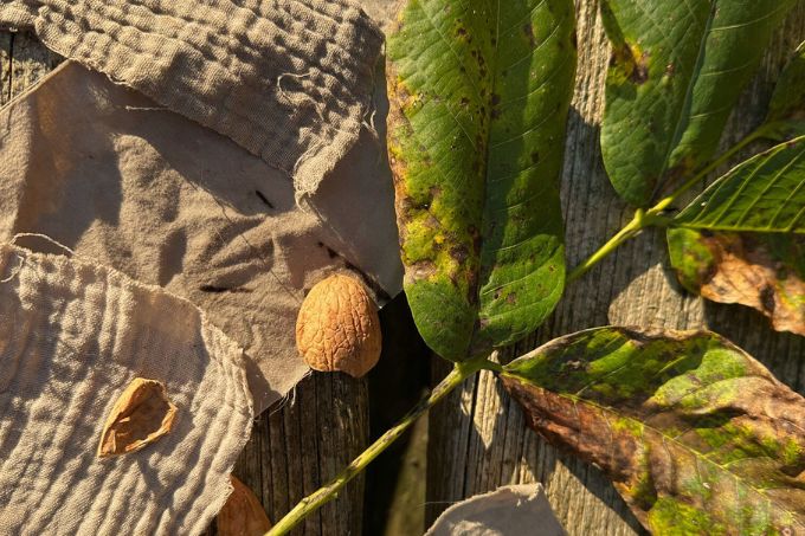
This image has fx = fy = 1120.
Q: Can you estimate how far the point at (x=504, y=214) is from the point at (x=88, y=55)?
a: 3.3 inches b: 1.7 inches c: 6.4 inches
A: c
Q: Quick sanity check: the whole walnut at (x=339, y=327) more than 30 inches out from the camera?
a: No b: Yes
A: a
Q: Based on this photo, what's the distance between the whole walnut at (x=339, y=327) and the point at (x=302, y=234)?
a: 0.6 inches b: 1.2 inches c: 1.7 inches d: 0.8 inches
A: c
